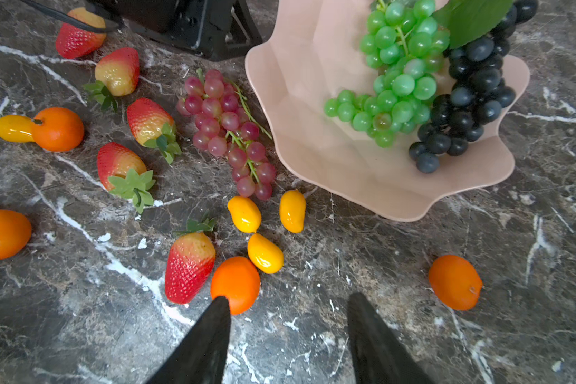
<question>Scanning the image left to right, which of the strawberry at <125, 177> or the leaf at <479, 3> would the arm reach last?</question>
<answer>The leaf</answer>
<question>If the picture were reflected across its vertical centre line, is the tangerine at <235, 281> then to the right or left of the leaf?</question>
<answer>Right</answer>
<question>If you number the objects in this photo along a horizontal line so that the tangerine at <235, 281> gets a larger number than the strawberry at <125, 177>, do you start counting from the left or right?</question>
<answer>Left</answer>
